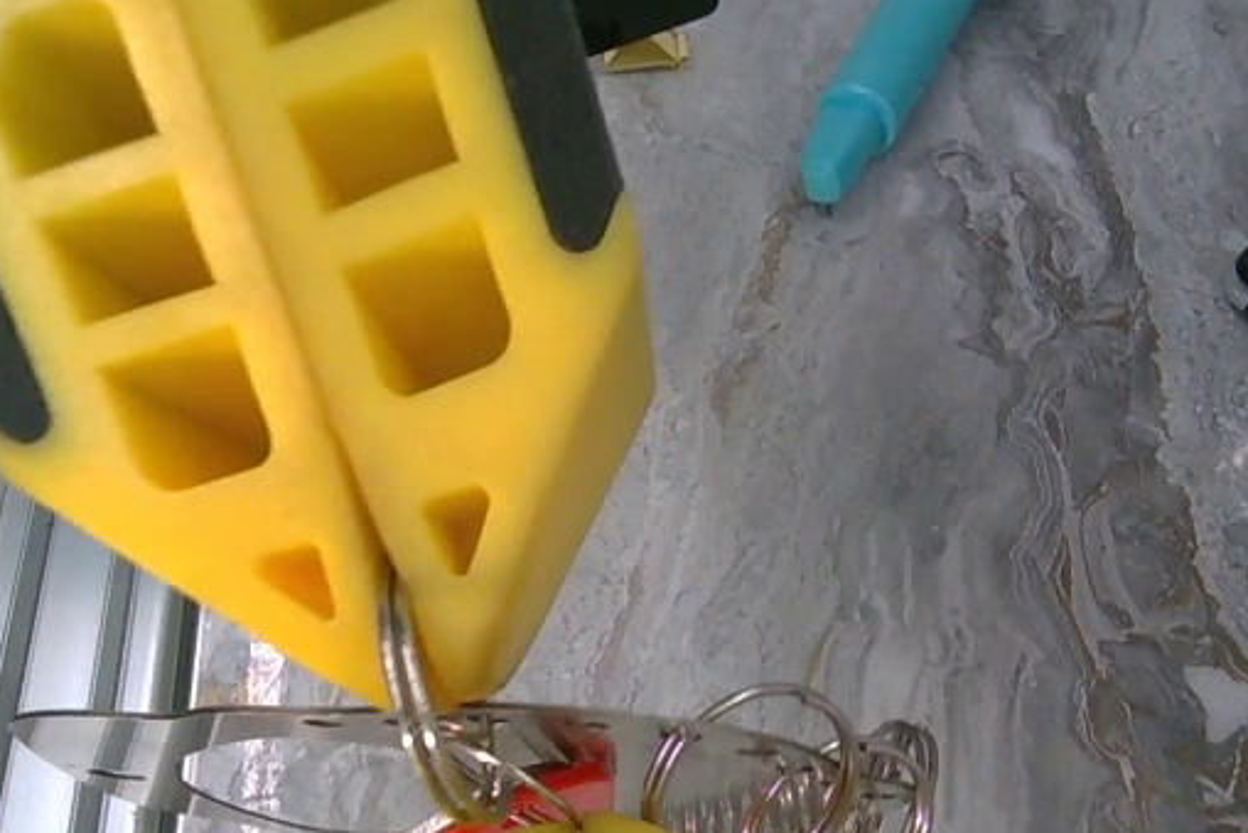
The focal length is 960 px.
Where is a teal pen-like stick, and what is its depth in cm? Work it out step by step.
Location: (895, 57)
Opposite edges: (867, 24), (936, 67)
Size in pixels = sqrt((936 - 867)^2 + (67 - 24)^2) = 81 px
Actual size: about 3.1 cm
Depth = focal length * actual size / size in pixels = 960 * 3.1 / 81 = 36.7 cm
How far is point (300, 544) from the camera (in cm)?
7.2
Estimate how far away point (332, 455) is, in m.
0.07
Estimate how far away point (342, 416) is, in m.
0.07
